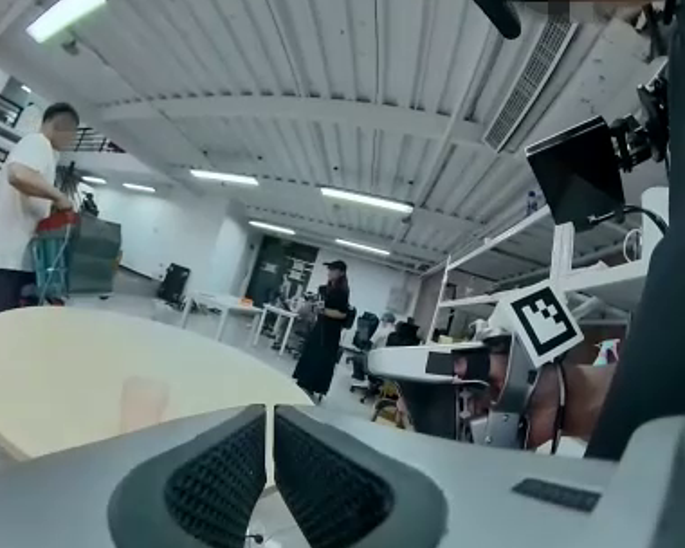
Input: distance from camera to point (x=152, y=328)?
Output: 0.92 m
Input: Is point (x=379, y=101) nearer the camera than point (x=356, y=175), or is it the reverse?
Output: Point (x=379, y=101)
Input: I'd like the distance from the camera to point (x=65, y=426).
Output: 0.25 m
Input: What's the depth of point (x=404, y=146) in this frame?
Output: 2.93 m
Input: What's the length of the vector from point (x=152, y=328) to point (x=164, y=92)?
Output: 3.21 m
